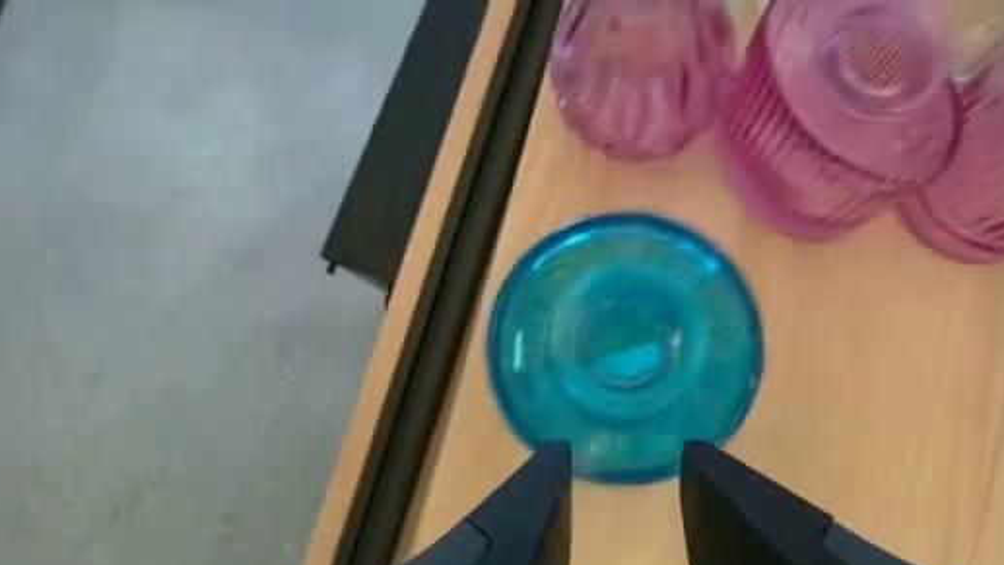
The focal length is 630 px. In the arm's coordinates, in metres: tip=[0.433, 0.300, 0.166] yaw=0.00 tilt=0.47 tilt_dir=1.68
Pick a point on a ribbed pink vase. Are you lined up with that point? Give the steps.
Ribbed pink vase: at (639, 49)
Spot straight below the gripper: (613, 447)
Error right in the image ≈ 0.008 m
Error up in the image ≈ 0.114 m
Image right, in the arm's axes = (cos(yaw), sin(yaw)) = (cos(0.00), sin(0.00)) = (1.000, 0.000)
Image up, in the arm's axes = (-sin(yaw), cos(yaw)) = (0.000, 1.000)
Move = error right * image right + error up * image up = 0.008 * (1.000, 0.000) + 0.114 * (0.000, 1.000) = (0.008, 0.114) m
Goal = tip + move = (0.433, 0.300) + (0.008, 0.114) = (0.441, 0.414) m
Length of the move = sqrt(0.008^2 + 0.114^2) = 0.114 m
Lined up (within 0.02 m)? 0.114 >= 0.02, so no
